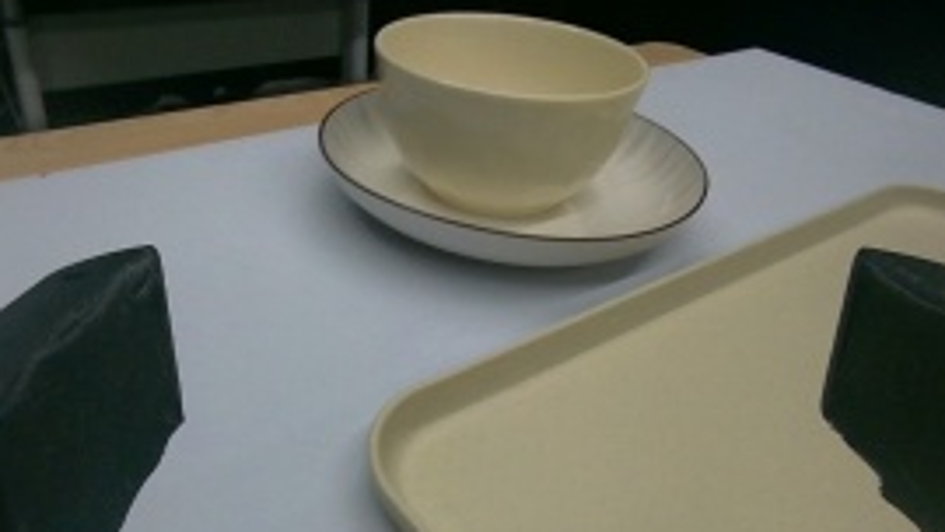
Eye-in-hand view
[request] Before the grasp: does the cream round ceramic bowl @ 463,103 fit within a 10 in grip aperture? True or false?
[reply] true
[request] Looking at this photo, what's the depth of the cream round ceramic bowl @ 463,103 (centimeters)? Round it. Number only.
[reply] 29
